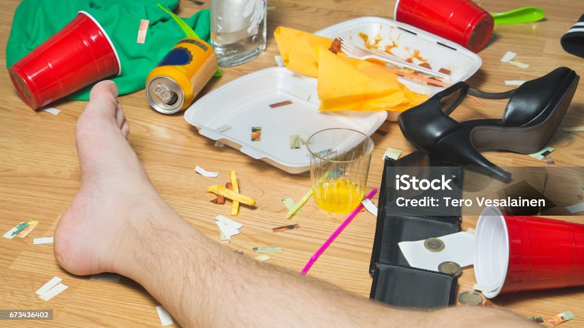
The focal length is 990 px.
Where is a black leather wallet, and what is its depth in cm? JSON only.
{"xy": [413, 228], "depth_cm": 96.1}
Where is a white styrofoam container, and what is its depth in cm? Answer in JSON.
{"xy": [273, 121], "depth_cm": 110.5}
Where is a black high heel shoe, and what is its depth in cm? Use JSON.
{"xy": [490, 134], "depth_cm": 104.9}
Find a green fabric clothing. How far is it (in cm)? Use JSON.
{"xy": [109, 9], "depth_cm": 121.9}
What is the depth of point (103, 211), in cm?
92.1
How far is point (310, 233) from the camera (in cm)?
97.3
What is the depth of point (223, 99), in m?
1.11
